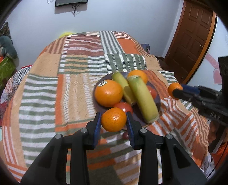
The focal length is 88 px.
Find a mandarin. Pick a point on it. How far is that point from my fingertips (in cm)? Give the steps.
Where the fingertips would meet: pixel (114, 114), depth: about 13.1 cm
Mandarin: pixel (114, 119), depth: about 10.0 cm
Forward = object depth - fingertip depth = 10.0 - 13.1 = -3.1 cm
Right of the fingertips: about 0.0 cm
Down from the fingertips: about -0.2 cm
Distance = sqrt(forward^2 + right^2 + down^2) = sqrt((-3.1)^2 + 0.0^2 + (-0.2)^2) = 3.1 cm
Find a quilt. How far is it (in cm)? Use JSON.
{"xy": [42, 85], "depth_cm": 20.9}
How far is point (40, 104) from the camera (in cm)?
17.7
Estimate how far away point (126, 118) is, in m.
0.108
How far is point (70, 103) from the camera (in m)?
0.210
